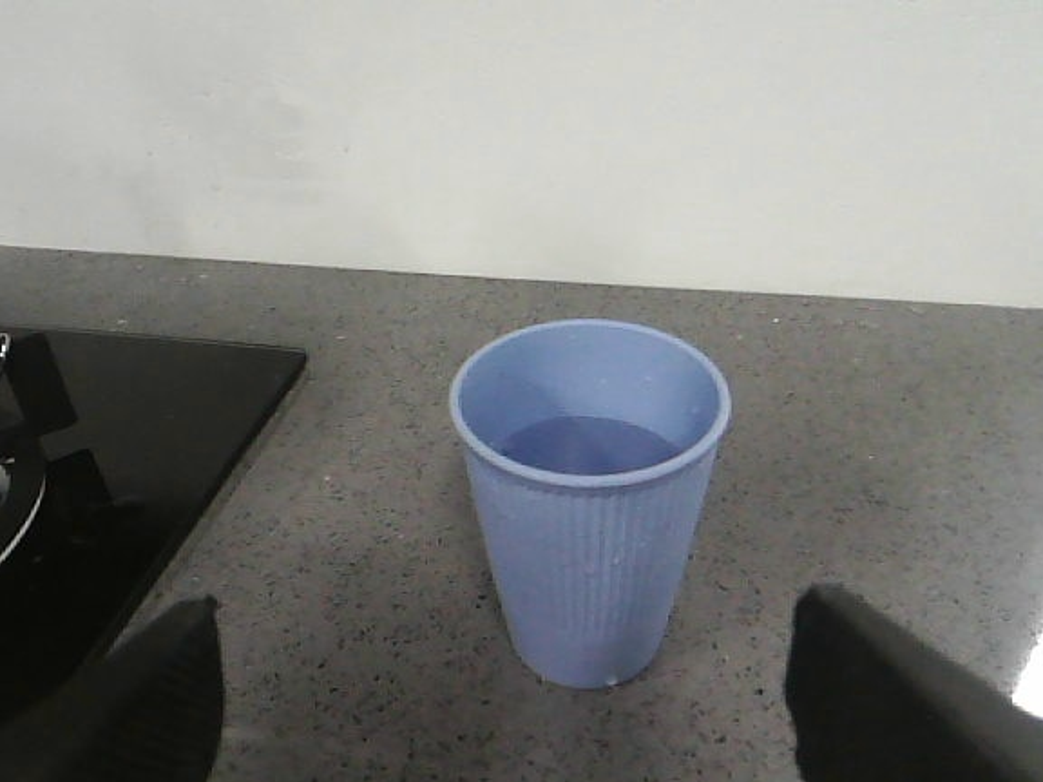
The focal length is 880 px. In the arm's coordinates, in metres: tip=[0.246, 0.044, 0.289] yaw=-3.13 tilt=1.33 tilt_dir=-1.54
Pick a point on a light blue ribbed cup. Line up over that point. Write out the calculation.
Light blue ribbed cup: at (589, 498)
Going straight down, the gripper lands: below the picture
Offset right in the picture ≈ 0.016 m
Offset up in the picture ≈ 0.103 m
Picture right, in the arm's axes = (cos(yaw), sin(yaw)) = (cos(-3.13), sin(-3.13)) = (-1.000, -0.012)
Picture up, in the arm's axes = (-sin(yaw), cos(yaw)) = (0.012, -1.000)
Move = offset right · picture right + offset up · picture up = 0.016 · (-1.000, -0.012) + 0.103 · (0.012, -1.000) = (-0.015, -0.103) m
New position = tip + move = (0.246, 0.044) + (-0.015, -0.103) = (0.231, -0.059) m
Length of the move = √((-0.015)² + (-0.103)²) = 0.104 m
Lined up before moving (within 0.02 m)? 0.104 ≥ 0.02, so no
